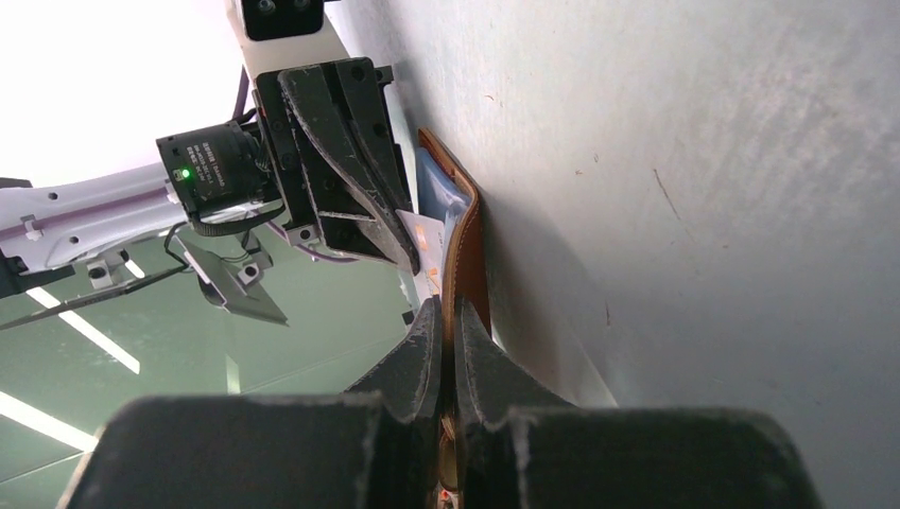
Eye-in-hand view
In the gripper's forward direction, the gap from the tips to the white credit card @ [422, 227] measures 5.7 cm.
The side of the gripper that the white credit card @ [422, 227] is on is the left.
